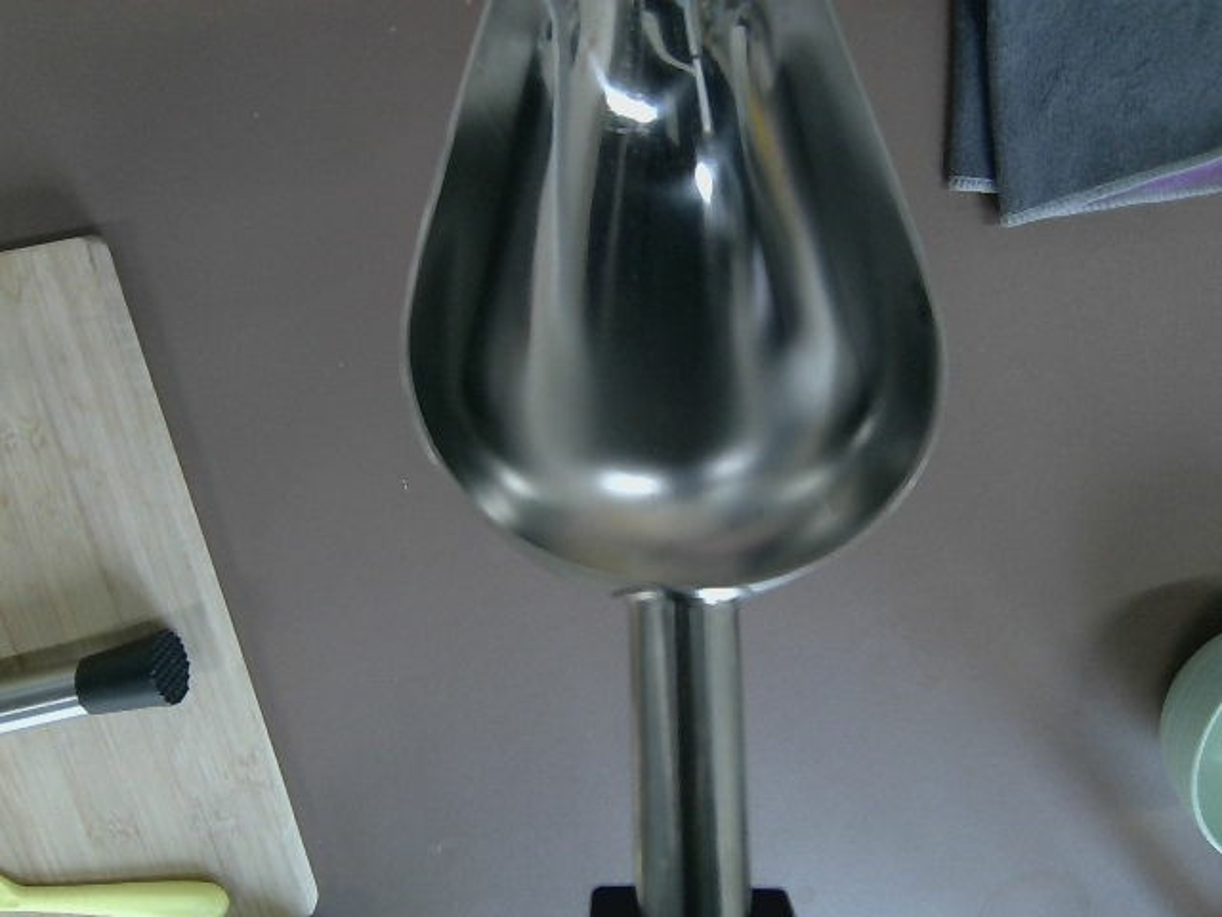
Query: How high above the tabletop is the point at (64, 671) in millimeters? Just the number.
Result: 35
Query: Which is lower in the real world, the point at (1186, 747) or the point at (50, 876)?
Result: point at (50, 876)
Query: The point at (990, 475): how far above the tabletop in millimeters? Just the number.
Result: 0
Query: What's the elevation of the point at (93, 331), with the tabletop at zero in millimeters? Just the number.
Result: 16
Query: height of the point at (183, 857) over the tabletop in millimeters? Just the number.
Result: 17
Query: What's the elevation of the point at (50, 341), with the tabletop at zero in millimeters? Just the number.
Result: 16
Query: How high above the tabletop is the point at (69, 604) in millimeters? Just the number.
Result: 17
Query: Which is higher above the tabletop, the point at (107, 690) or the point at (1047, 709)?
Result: point at (107, 690)
